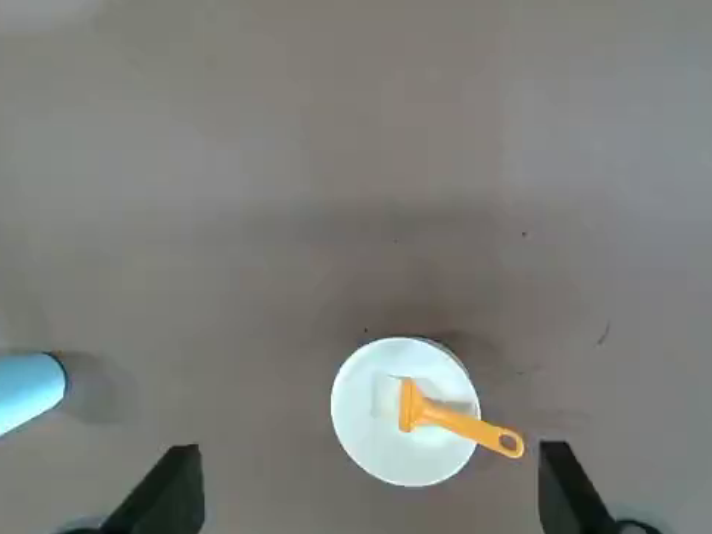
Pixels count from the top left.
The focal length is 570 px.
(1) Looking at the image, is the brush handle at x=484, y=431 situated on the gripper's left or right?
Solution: right
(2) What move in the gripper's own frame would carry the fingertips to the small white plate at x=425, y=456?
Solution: 2.3 cm right, 14.9 cm down and 28.8 cm forward
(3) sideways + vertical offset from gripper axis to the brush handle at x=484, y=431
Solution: 6.5 cm right and 11.2 cm down
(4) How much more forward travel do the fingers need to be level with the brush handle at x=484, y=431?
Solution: around 25.2 cm
